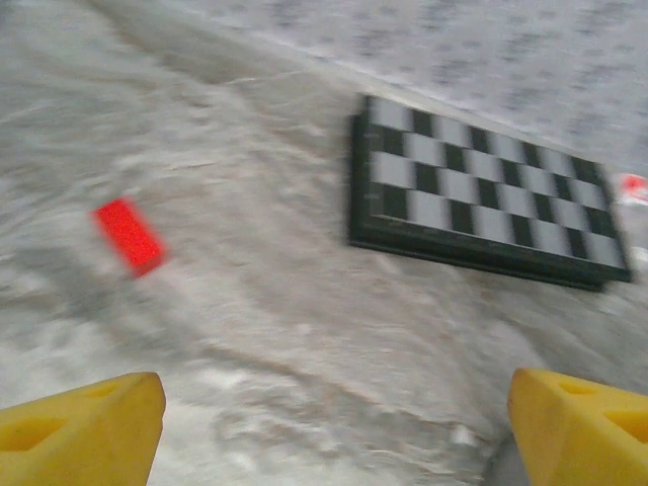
[request] For this image, determine the depth of pixel x=150, y=212.
[reply] 36.2 centimetres
[request] Depth estimate for pixel x=313, y=340, please.
[reply] 36.0 centimetres
[request] depth of pixel x=176, y=212
[reply] 37.1 centimetres
